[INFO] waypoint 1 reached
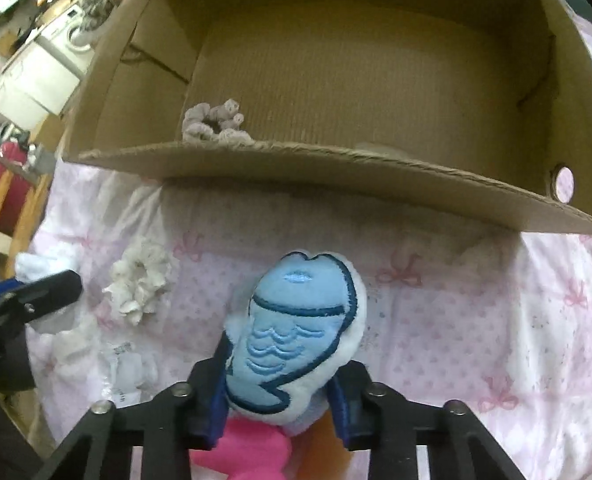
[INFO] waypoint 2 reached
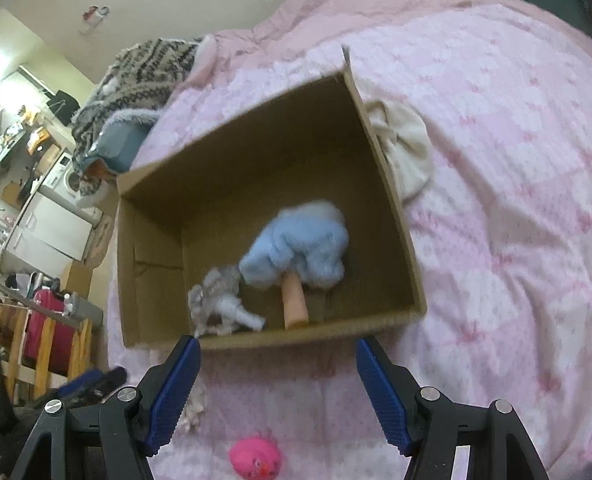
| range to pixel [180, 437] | 23 cm |
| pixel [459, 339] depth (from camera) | 17 cm |
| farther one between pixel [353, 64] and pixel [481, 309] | pixel [353, 64] |
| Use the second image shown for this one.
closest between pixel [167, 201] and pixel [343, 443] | pixel [343, 443] |
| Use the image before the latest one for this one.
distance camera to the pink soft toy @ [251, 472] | 8 cm |
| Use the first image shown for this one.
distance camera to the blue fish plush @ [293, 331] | 8 cm |
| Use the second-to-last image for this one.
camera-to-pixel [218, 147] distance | 8 cm |
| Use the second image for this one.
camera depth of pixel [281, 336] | 18 cm |
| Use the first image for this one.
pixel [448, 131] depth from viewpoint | 15 cm |
